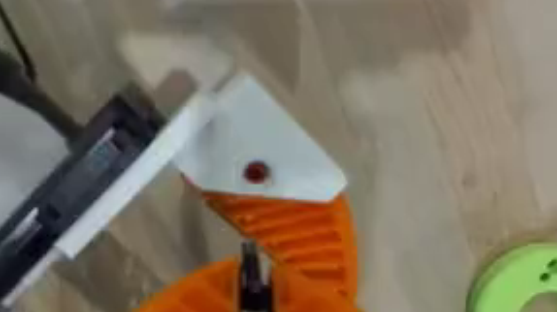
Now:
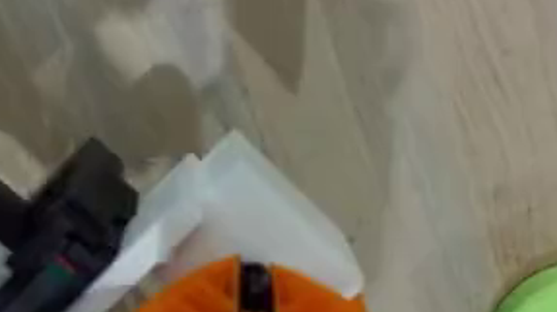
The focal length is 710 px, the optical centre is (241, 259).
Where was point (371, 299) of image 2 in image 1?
[362, 281]
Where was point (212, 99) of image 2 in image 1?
hidden
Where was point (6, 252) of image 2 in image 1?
[63, 138]
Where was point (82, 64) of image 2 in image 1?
[111, 70]
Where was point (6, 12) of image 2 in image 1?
[50, 26]
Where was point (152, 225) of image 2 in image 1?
[181, 116]
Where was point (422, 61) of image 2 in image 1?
[395, 64]
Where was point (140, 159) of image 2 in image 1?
hidden
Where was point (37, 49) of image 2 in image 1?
[74, 57]
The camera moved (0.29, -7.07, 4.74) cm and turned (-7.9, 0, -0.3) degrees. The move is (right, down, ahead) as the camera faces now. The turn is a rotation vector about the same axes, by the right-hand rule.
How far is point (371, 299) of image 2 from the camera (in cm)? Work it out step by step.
Match in image 1: (362, 281)
Lens distortion: small
Without the rotation = (362, 281) rotated by (7.9, 0, 0.3) degrees = (363, 183)
Parallax in y = 183 − 299 = -116 px
Pixels from centre = 183 − 259 = -76 px
Depth = (focal length × move down − pixels from centre × move ahead) / parallax = (710 × (-7.07) − (-76) × 4.74) / (-116) = (-5019.7 − (-360.24)) / (-116) = -4659.46 / (-116) = 40.2 cm
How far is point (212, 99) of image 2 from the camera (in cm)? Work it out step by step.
Match in image 1: hidden, so can't triangulate
Estimated depth ≈ 34.8 cm
